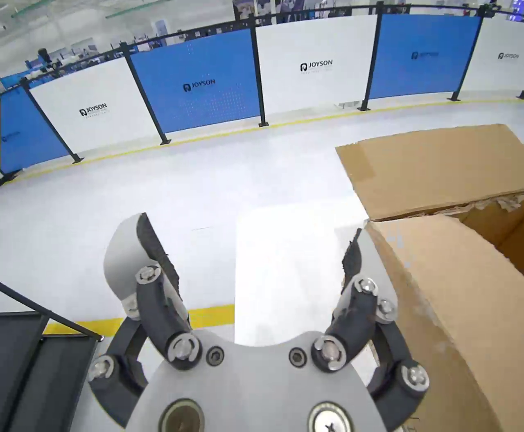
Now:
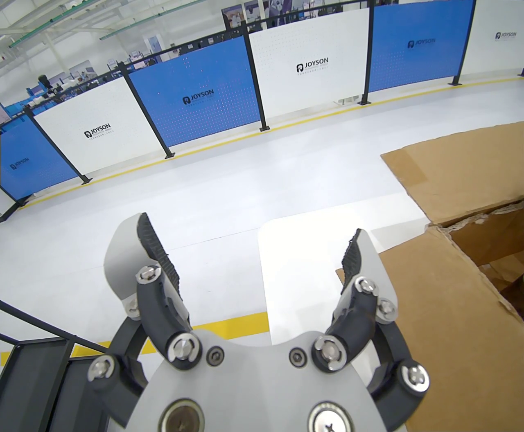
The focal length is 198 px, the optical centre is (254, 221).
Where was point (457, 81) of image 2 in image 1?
[456, 96]
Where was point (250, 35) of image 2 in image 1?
[257, 28]
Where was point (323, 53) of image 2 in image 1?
[327, 55]
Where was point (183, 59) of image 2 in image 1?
[187, 45]
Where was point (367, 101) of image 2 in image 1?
[366, 108]
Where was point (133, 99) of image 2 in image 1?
[132, 80]
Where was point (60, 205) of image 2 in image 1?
[49, 182]
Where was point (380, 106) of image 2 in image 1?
[379, 113]
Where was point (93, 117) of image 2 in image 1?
[90, 95]
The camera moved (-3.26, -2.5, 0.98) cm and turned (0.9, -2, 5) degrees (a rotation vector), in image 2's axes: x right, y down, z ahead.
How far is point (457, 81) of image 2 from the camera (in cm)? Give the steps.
In image 1: (456, 96)
Lens distortion: too large to triangulate
Estimated depth ~ 252.0 cm
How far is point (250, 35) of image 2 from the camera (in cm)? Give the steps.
In image 1: (257, 28)
Lens distortion: too large to triangulate
Estimated depth ~ 206.1 cm
